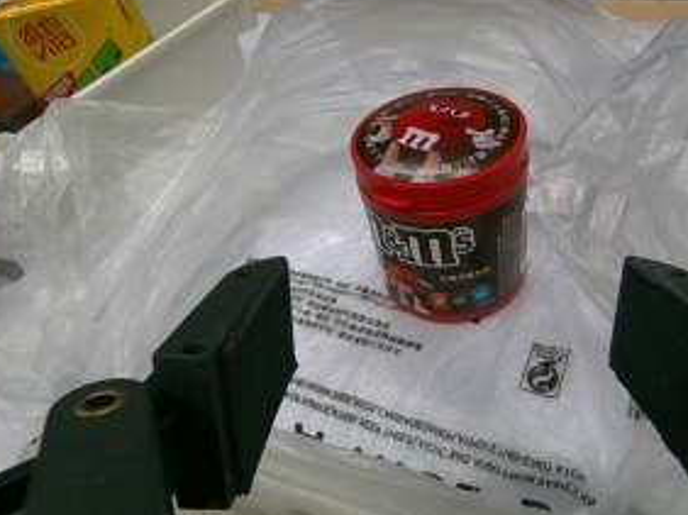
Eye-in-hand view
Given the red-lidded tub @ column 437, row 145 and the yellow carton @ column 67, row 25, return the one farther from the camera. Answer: the yellow carton
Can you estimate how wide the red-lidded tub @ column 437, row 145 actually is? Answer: around 6 cm
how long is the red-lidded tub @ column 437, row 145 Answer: around 9 cm
